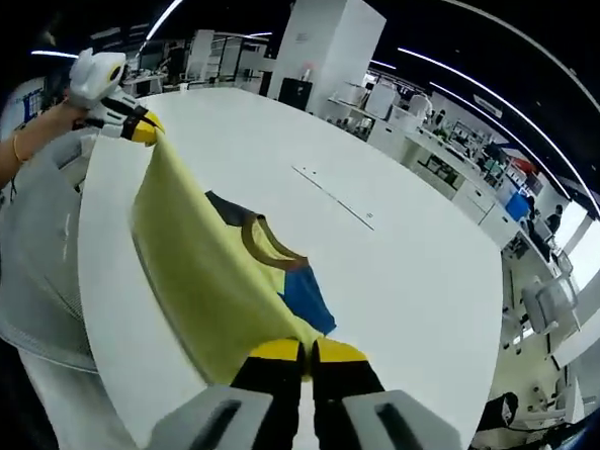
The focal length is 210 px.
(1) dist the spot at (328, 58) to the spot at (231, 78), in meters? Answer in a sentence.
Solution: It comes to 4.529 metres.
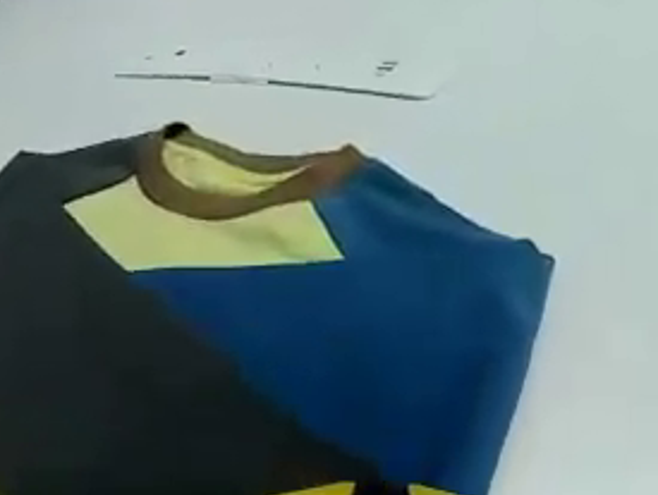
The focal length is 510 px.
(2) dist the spot at (640, 175) to the spot at (269, 192), in meters? Answer in a sentence.
Solution: It comes to 0.200 metres.
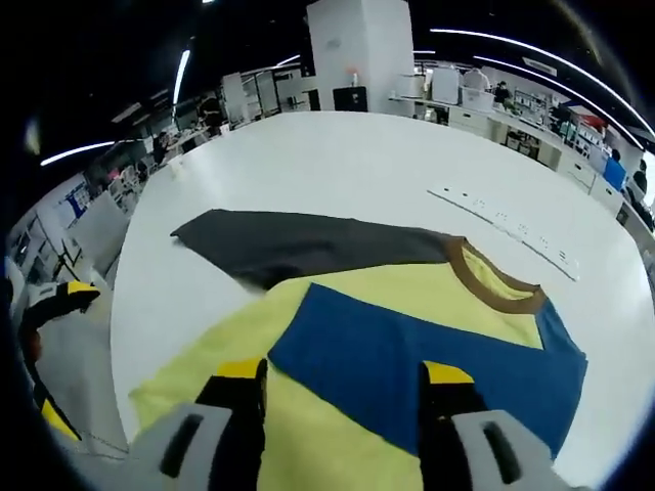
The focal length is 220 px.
(3) dist the spot at (370, 333) to the spot at (269, 210), in meters? Answer in a sentence.
Solution: It comes to 0.256 metres.
